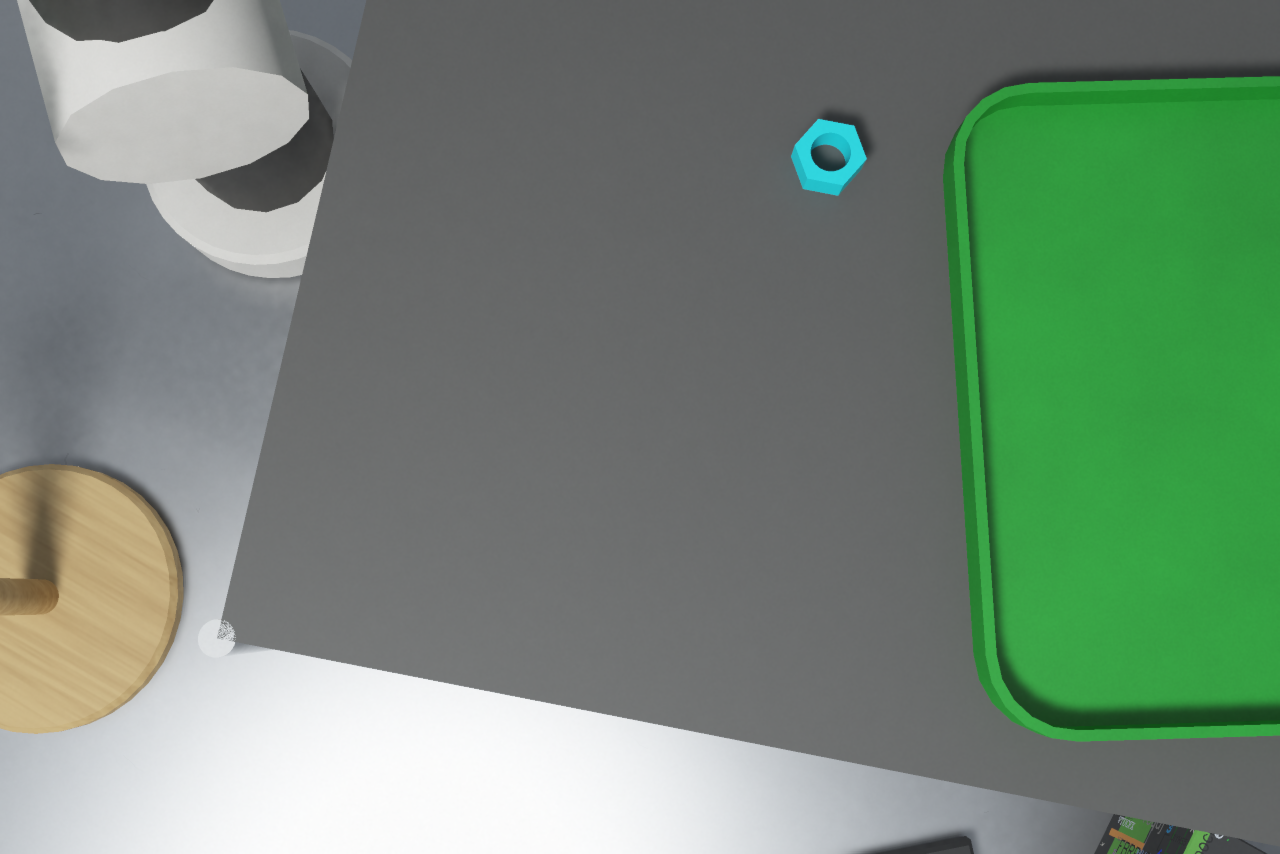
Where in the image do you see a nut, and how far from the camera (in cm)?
(834, 138), 39.0 cm

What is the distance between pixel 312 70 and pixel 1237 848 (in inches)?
22.67

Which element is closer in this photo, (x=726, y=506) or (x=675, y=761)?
(x=726, y=506)

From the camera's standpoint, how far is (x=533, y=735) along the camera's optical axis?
0.64m

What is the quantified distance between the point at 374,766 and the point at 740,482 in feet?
1.13

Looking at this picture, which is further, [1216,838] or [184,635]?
[184,635]

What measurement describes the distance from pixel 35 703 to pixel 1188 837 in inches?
21.63

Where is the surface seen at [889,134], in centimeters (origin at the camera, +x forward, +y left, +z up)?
(39.7, -7.8, 9.2)

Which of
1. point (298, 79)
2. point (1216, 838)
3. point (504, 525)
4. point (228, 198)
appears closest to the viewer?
point (504, 525)

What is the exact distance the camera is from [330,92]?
653mm

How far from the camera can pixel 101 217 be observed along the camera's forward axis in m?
0.68

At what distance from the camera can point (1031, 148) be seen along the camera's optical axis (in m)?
0.39

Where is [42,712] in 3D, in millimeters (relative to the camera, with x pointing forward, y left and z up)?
(631, 298, -142)

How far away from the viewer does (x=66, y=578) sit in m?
0.64

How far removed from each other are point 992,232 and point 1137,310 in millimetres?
50

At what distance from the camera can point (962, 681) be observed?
14.72 inches

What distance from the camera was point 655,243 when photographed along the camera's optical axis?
0.39 metres

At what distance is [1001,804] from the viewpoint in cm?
64.0
